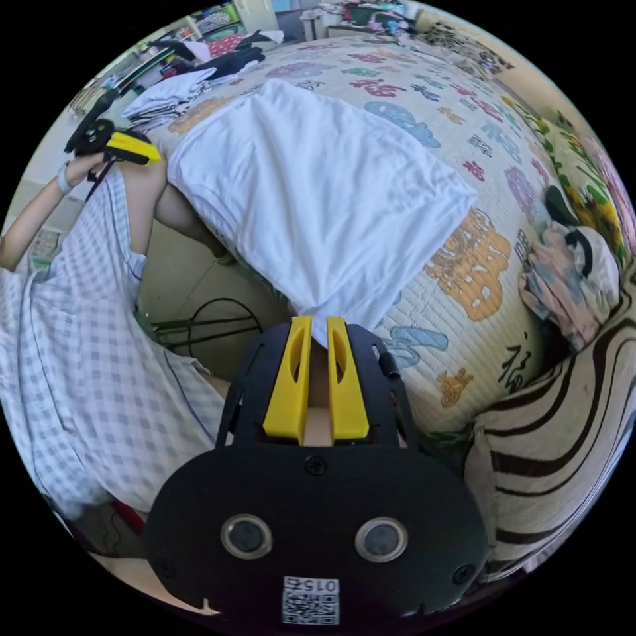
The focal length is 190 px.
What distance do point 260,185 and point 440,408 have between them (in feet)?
1.199

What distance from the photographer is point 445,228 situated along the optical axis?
0.177m

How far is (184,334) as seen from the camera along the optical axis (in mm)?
707

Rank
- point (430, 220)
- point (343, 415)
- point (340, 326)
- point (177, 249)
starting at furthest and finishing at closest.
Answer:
point (177, 249) > point (430, 220) > point (340, 326) > point (343, 415)

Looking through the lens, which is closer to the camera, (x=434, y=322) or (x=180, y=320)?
(x=434, y=322)

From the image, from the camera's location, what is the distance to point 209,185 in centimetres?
21.1

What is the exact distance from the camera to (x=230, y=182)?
202 millimetres

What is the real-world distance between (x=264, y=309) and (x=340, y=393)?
64.9 centimetres

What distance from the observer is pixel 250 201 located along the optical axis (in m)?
0.201

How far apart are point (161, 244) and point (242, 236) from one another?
871mm

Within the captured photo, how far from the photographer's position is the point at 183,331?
710 millimetres

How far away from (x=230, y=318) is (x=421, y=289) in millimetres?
687

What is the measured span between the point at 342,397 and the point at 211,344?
785 millimetres

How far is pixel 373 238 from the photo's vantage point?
183 mm

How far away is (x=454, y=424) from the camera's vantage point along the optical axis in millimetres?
195

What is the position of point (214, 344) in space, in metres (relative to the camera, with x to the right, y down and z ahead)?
(-0.434, 0.084, 0.700)

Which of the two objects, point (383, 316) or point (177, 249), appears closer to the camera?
point (383, 316)

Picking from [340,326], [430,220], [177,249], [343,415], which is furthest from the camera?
[177,249]

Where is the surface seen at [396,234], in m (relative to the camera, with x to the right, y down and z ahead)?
(0.084, -0.098, 0.181)

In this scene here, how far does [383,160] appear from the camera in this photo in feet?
0.587

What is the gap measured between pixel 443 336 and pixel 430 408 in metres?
0.094

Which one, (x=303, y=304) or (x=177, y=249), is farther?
(x=177, y=249)

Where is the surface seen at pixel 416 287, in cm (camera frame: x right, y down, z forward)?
(10.5, -4.0, 18.4)
